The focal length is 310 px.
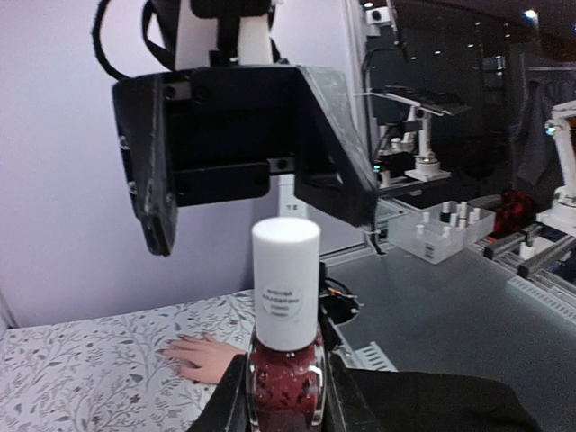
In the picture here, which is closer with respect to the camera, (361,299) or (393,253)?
(361,299)

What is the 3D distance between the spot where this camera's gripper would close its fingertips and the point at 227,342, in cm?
45.7

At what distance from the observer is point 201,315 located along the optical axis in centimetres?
58.7

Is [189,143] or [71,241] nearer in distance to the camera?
[189,143]

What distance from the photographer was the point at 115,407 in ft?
1.177

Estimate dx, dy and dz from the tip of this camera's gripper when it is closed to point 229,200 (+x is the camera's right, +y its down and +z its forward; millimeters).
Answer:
(-29, -58, 63)

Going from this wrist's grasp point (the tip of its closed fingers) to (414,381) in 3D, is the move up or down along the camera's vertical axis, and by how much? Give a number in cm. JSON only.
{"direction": "down", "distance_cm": 15.1}

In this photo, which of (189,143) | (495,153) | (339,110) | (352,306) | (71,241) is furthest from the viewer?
(495,153)

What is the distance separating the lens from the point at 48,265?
22.86 inches

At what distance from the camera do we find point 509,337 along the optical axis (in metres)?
0.378

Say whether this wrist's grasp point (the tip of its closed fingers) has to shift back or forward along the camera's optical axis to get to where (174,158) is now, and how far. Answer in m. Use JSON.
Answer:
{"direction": "forward", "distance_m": 0.051}

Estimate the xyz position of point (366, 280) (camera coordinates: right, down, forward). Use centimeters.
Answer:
(17.5, 14.6, 63.0)

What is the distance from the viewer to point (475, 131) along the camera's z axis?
3.463m

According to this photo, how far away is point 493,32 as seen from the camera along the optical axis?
311.6 cm

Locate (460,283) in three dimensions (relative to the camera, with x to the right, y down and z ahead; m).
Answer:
(0.359, 0.147, 0.548)

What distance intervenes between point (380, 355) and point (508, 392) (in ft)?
0.683

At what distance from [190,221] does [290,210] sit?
0.276m

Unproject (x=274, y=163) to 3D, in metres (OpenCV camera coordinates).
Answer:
(-0.005, -0.026, 0.161)

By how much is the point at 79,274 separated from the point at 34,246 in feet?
0.446

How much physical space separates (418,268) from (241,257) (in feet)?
1.327

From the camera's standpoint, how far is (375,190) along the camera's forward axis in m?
0.089

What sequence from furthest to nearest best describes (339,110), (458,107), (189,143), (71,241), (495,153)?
(495,153), (458,107), (71,241), (189,143), (339,110)

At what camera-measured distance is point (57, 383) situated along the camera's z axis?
1.277 ft

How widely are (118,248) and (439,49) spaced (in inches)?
157.59

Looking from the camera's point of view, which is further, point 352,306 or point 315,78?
point 352,306

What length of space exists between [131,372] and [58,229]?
372 millimetres

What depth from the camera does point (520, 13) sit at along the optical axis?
2.838 m
